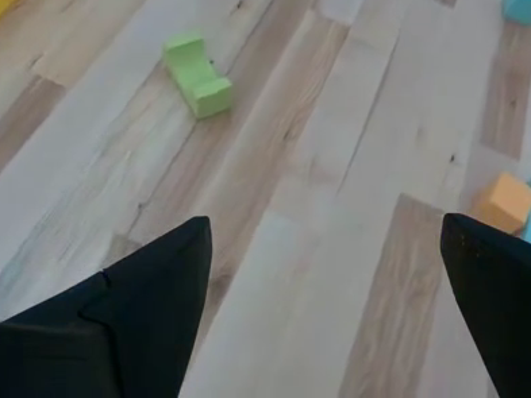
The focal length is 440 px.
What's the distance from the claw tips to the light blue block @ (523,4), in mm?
Around 433 mm to the light blue block @ (523,4).
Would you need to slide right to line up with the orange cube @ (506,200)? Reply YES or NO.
YES
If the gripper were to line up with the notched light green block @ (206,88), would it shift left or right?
For the notched light green block @ (206,88), it's left.
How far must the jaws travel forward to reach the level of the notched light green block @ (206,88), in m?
0.223 m or so.
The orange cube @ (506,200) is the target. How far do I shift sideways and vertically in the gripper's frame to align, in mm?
To center the orange cube @ (506,200) on the tool axis, the gripper moves 146 mm right and 78 mm down.
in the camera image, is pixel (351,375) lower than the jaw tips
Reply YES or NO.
YES.
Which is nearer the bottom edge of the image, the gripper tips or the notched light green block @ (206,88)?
The gripper tips are nearer the bottom of the image than the notched light green block @ (206,88).
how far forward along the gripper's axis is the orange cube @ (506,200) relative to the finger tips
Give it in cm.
18.7 cm forward.
